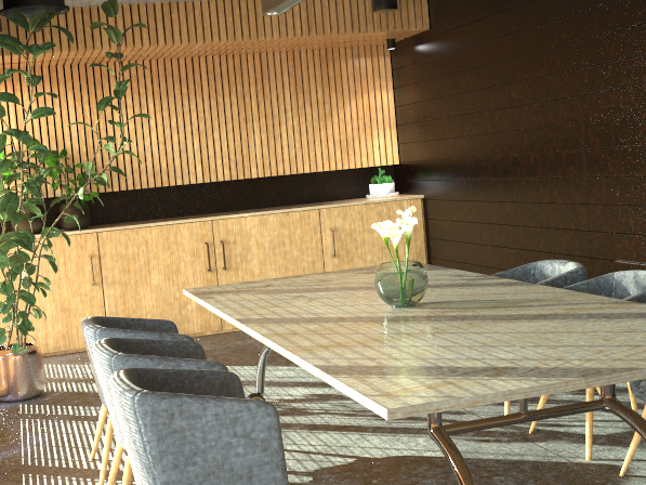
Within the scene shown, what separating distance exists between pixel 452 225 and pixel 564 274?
405 cm

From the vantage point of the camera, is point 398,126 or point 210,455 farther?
point 398,126

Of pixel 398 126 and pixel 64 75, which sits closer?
pixel 64 75

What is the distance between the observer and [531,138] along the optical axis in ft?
28.6

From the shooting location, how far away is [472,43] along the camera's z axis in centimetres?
955

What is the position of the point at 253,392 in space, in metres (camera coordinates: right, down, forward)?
(-0.55, 1.18, 7.59)

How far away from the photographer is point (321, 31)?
1001cm

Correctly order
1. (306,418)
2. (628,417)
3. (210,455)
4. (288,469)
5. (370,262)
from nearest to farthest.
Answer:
1. (210,455)
2. (628,417)
3. (288,469)
4. (306,418)
5. (370,262)

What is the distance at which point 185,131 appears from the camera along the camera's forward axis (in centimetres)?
1078

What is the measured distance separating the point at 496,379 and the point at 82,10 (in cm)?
701

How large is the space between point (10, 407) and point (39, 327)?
2.19 m

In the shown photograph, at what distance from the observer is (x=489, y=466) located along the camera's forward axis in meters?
5.46

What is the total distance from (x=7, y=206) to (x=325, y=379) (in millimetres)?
4101

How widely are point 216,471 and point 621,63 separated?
4964mm

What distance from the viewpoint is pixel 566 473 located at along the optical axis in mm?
5263

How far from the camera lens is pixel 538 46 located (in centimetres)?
844

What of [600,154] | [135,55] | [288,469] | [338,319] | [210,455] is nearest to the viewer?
[210,455]

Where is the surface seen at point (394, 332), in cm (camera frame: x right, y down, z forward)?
(34, 43, 462)

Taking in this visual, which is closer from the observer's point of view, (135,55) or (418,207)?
(135,55)

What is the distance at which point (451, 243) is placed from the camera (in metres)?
10.5

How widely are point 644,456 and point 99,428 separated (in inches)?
127

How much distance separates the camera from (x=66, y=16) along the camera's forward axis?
928 cm

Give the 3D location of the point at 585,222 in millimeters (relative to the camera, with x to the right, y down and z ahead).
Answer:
(2144, -167, 8078)
